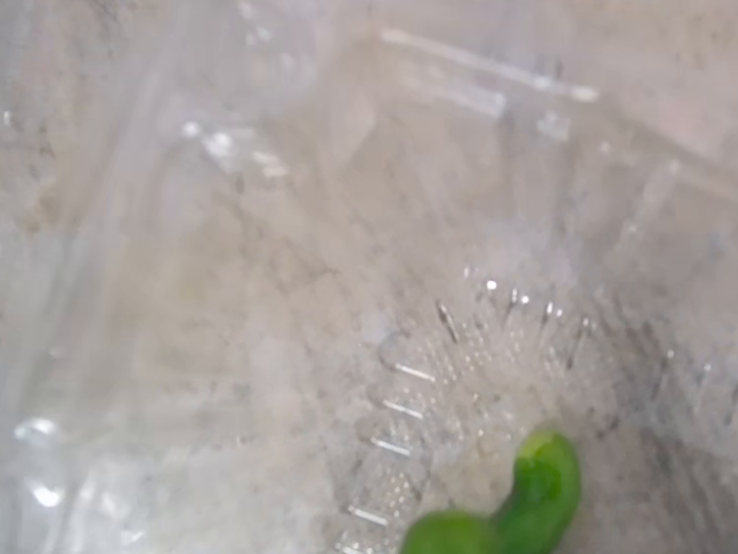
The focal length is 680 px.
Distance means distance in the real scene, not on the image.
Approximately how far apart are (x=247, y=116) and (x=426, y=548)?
7.3cm

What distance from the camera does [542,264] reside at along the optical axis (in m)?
0.108

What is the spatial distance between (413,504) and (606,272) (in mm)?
46

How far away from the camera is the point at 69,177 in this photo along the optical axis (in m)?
0.130

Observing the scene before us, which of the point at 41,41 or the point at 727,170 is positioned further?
the point at 41,41

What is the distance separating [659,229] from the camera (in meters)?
0.103

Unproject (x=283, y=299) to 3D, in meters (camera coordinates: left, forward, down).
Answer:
(0.013, 0.118, 0.004)

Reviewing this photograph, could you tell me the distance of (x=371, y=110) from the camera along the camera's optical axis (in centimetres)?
11.8

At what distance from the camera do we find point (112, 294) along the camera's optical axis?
12.6 cm

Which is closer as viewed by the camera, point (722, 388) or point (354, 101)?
point (722, 388)

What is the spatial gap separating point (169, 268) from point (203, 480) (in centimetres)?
3.4

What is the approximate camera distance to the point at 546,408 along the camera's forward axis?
0.104 m

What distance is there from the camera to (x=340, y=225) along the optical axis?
0.384ft

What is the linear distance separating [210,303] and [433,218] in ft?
0.130

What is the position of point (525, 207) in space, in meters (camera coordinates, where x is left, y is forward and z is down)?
(-0.026, 0.109, -0.010)

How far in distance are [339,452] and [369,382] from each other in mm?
12

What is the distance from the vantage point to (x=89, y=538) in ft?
0.397

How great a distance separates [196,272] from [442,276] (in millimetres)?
42

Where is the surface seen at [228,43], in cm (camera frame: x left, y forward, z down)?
(2.2, 12.6, -3.6)

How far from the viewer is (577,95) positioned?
0.110 metres
